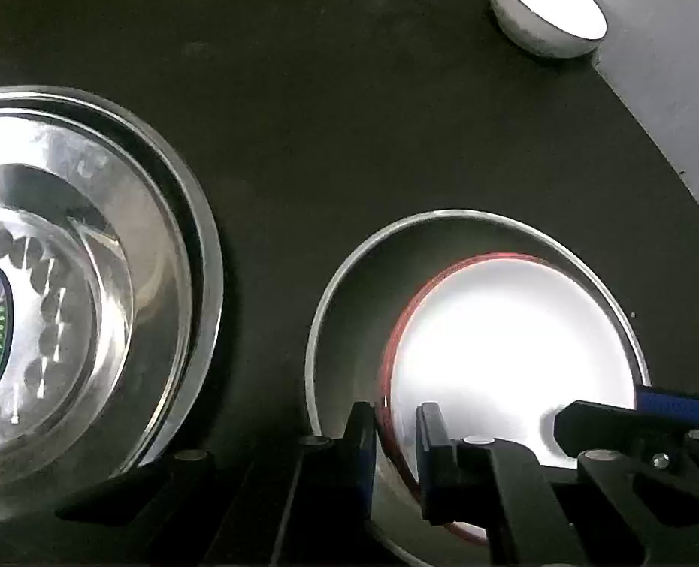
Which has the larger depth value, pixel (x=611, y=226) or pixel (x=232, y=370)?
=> pixel (x=611, y=226)
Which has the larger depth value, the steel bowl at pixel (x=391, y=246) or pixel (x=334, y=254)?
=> pixel (x=334, y=254)
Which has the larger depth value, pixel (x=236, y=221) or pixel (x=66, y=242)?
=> pixel (x=236, y=221)
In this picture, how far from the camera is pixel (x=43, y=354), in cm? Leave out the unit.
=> 18
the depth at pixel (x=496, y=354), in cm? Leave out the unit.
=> 18
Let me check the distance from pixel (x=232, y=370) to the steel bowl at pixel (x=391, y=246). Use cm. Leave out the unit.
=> 7
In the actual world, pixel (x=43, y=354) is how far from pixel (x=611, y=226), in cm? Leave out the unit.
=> 29
